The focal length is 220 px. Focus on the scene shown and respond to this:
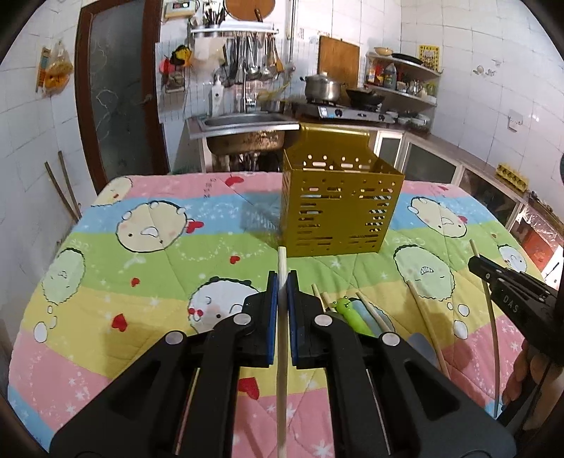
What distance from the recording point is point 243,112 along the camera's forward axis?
4.266ft

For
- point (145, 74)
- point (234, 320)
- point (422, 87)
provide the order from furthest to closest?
point (422, 87) > point (145, 74) > point (234, 320)

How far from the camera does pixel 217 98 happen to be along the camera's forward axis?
1.213 m

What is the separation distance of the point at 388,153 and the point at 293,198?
154.4 centimetres

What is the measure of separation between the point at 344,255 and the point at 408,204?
23.5cm

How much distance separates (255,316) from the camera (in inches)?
3.18

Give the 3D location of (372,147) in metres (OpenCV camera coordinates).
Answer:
(0.639, -0.547, 1.382)

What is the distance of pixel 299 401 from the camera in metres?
0.148

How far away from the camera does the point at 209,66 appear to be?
103.7 centimetres

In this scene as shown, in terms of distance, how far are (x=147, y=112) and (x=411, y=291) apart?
160.7cm

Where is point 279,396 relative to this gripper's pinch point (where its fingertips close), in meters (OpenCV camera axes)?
(-0.001, 0.053, -0.045)

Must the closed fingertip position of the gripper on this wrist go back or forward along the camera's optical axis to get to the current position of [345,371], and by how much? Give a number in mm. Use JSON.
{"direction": "back", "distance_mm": 81}

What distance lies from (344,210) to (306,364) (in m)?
0.220

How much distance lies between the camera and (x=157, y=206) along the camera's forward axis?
369 millimetres

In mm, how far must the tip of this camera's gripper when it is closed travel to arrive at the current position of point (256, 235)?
197

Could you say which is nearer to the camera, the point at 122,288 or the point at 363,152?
the point at 122,288

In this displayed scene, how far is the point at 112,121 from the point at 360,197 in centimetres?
159.9

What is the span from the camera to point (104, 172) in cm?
117.1

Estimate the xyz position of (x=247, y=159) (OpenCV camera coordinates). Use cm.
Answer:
(-22.2, -42.3, 137.5)

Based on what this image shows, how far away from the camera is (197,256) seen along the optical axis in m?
0.284

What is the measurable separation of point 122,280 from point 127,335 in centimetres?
8.5

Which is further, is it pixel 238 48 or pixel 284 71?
pixel 284 71

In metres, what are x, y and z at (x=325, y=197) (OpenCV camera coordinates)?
(0.050, -0.031, 0.250)

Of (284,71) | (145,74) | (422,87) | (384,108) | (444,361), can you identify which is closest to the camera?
(444,361)

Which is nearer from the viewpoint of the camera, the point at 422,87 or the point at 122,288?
the point at 122,288

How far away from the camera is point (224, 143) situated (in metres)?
1.030

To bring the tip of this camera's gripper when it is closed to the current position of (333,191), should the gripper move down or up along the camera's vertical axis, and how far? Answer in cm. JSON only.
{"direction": "up", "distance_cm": 7.3}
